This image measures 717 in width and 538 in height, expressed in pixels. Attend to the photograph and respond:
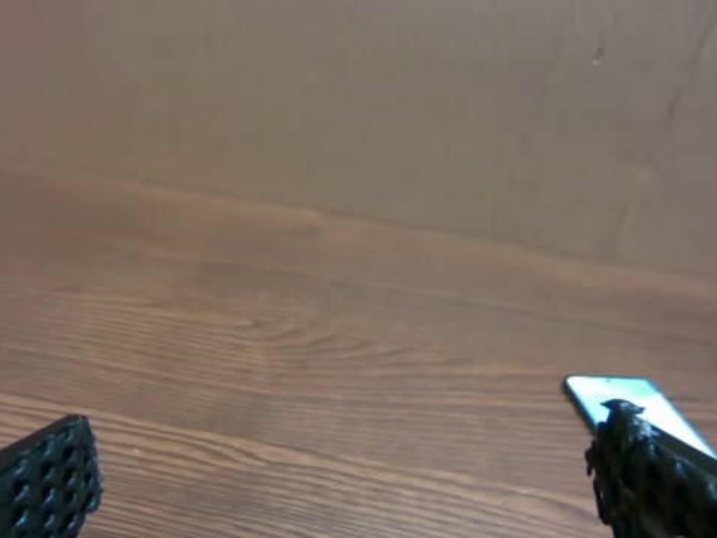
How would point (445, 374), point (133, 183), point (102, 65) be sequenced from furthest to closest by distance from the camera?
point (133, 183) > point (102, 65) > point (445, 374)

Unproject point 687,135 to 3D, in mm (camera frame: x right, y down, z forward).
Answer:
(370, -150, 563)

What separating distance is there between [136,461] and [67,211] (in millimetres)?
355

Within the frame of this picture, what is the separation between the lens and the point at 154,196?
1.915 ft

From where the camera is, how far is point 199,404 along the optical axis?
1.034 ft

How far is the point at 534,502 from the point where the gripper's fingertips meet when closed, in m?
0.252

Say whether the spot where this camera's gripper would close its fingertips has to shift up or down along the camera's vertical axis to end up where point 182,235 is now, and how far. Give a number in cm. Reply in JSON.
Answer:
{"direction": "up", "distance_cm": 7.0}

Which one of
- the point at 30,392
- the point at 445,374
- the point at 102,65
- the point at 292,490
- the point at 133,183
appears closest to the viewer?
the point at 292,490

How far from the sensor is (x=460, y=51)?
0.534 meters

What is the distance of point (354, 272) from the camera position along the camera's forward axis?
50.0 centimetres

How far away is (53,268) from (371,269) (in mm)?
302

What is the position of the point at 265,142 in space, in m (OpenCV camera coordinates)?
(-0.114, -0.154, 0.588)

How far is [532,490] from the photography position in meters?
0.302

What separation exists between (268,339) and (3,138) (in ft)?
1.634

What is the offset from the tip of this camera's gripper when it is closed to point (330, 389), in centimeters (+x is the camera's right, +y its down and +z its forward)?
(-1.4, 5.3, 25.4)

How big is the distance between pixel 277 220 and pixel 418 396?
30.3cm

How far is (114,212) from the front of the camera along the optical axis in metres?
0.531

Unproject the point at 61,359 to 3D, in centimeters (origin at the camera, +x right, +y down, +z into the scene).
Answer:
(-20.9, 6.4, 32.8)

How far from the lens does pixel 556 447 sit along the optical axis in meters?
0.336

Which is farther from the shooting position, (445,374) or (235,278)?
(235,278)

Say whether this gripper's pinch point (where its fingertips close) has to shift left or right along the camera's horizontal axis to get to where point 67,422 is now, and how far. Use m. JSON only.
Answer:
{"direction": "left", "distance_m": 0.045}

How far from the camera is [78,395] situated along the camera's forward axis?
30.4cm

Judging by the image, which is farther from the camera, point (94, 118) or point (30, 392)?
point (94, 118)

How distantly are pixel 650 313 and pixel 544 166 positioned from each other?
19.9 cm

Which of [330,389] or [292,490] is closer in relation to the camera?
[292,490]

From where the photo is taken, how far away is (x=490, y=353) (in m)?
0.417

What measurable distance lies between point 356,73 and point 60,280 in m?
0.372
